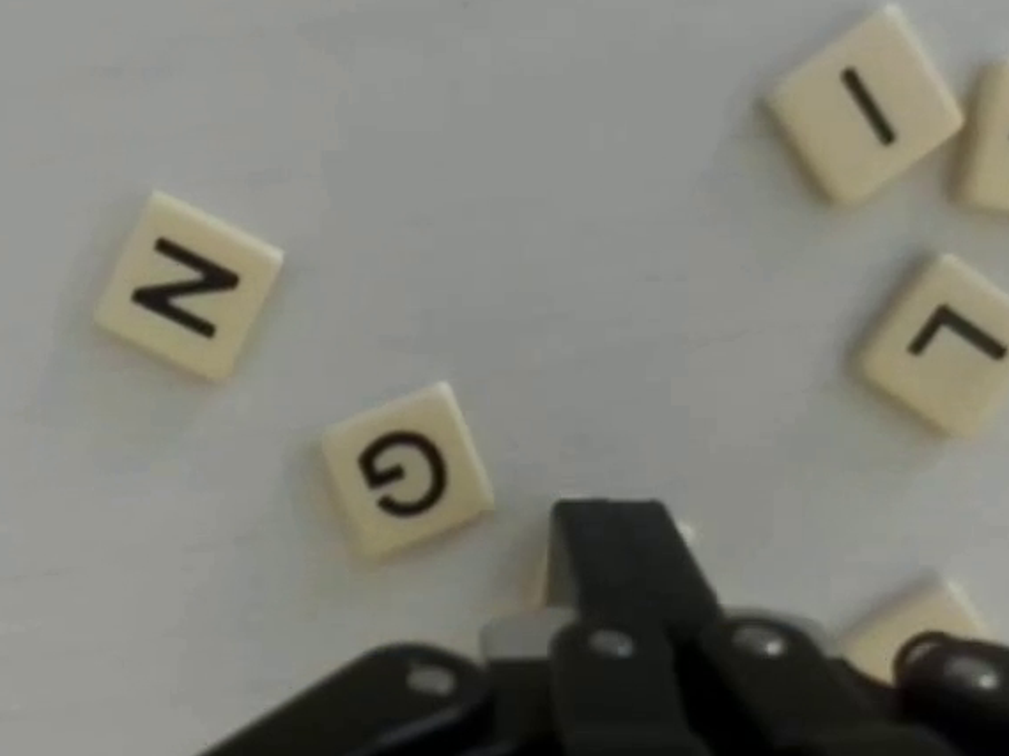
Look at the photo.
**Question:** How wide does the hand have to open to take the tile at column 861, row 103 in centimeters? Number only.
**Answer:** 1.9

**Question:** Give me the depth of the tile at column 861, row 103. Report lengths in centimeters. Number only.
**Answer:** 16.0

